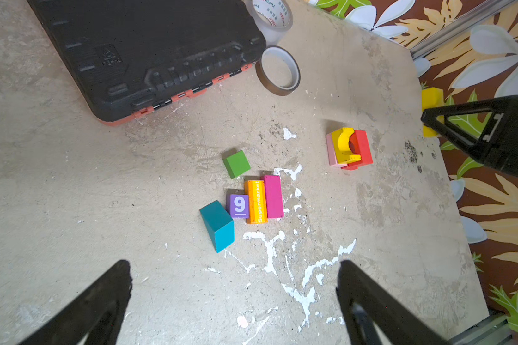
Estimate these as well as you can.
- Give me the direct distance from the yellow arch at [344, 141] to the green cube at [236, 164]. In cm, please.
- ~22.5 centimeters
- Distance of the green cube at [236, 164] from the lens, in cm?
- ~31.3 centimeters
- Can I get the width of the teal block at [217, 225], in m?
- ~0.035 meters
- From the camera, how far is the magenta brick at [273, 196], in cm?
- ~32.4 centimeters
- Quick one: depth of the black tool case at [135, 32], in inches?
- ~9.9 inches
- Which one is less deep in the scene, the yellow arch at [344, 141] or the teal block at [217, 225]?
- the teal block
